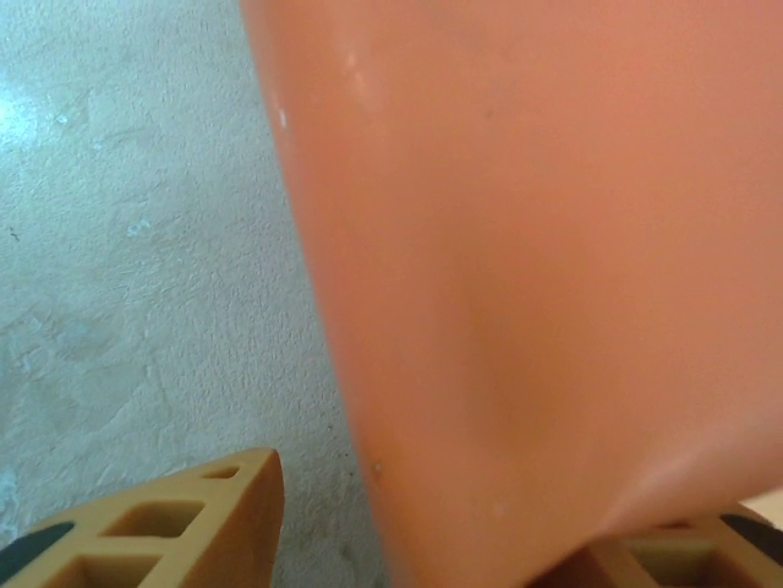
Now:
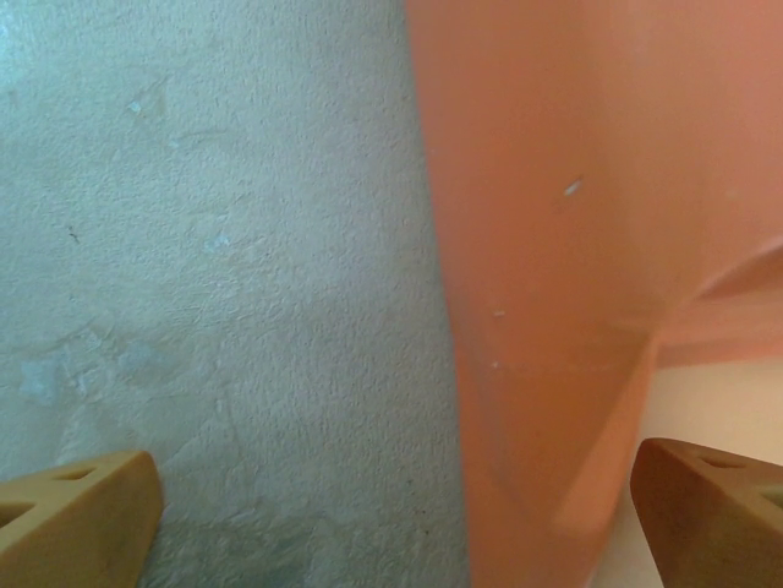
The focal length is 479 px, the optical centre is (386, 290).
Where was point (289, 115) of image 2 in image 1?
[197, 108]
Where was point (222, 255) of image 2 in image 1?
[144, 237]
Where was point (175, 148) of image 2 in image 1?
[99, 150]
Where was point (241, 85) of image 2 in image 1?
[153, 88]
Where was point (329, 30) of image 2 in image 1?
[228, 30]
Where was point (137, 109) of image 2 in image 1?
[64, 121]
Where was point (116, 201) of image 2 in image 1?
[50, 201]
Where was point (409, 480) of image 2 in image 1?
[329, 425]
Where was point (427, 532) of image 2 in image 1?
[351, 474]
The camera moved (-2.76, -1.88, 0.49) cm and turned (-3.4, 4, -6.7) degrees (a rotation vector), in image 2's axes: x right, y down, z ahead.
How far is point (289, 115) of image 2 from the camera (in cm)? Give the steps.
In image 1: (197, 108)
Lens distortion: small
Corrected for the turn = (197, 108) rotated by (3.4, -4, 6.7) degrees = (177, 44)
Shift in x = 177 − 289 = -112 px
Pixels from centre = 177 − 386 = -209 px
Depth = (focal length × move right − pixels from centre × move ahead) ÷ shift = (479 × (-2.76) − (-209) × 0.49) ÷ (-112) = (-1322.04 − (-102.41)) ÷ (-112) = -1219.63 ÷ (-112) = 10.9 cm
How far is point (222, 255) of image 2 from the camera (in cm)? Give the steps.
In image 1: (144, 237)
Lens distortion: small
Corrected for the turn = (144, 237) rotated by (3.4, -4, 6.7) degrees = (108, 174)
Shift in x = 108 − 222 = -114 px
Pixels from centre = 108 − 386 = -278 px
Depth = (focal length × move right − pixels from centre × move ahead) ÷ shift = (479 × (-2.76) − (-278) × 0.49) ÷ (-114) = (-1322.04 − (-136.22)) ÷ (-114) = -1185.82 ÷ (-114) = 10.4 cm
